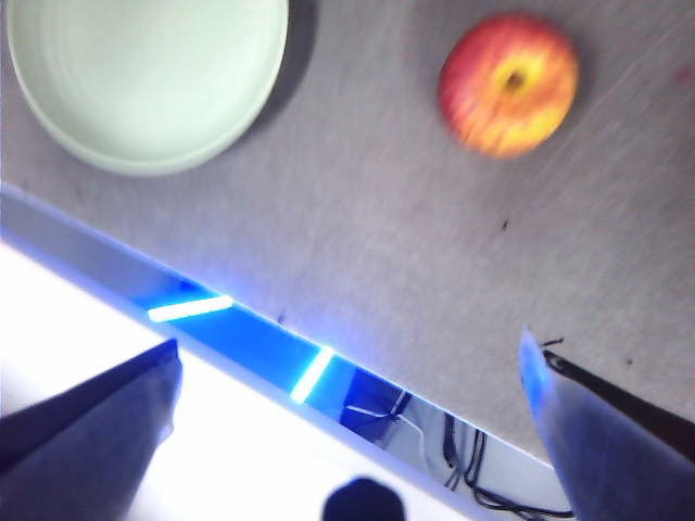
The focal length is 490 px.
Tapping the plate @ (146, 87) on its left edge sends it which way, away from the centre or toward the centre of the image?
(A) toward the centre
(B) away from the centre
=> A
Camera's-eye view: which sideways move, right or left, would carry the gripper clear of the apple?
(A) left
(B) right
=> A
